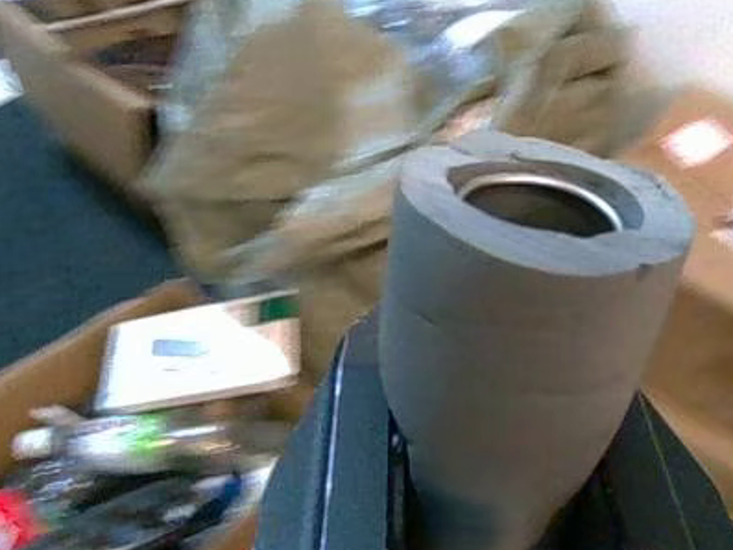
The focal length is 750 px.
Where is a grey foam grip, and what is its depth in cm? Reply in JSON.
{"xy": [523, 307], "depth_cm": 5.8}
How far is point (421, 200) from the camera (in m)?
0.062
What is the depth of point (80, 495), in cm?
70.1
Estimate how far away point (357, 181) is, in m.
0.682
